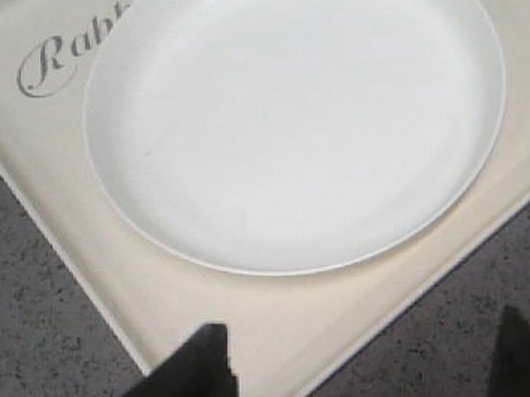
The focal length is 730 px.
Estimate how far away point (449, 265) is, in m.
0.291
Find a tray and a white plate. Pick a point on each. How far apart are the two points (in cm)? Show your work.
Tray: at (12, 54), depth ≈ 36.9 cm
White plate: at (295, 102), depth ≈ 33.7 cm
Difference across the image ≈ 14.6 cm
Depth difference = 36.9 − 33.7 = 3.2 cm
Total distance = √(difference across the image² + depth difference²) = √(14.6² + 3.2²) = 14.9 cm
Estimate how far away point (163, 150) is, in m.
0.331
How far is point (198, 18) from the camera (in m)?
0.361
